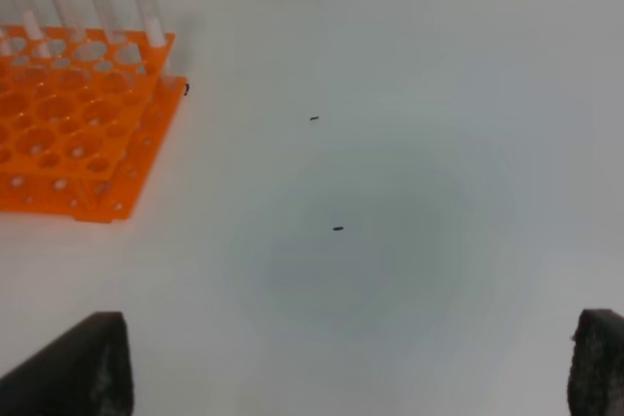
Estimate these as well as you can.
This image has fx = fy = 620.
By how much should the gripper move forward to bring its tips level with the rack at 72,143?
~33.8 centimetres
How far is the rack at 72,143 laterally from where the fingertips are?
left 18.9 centimetres
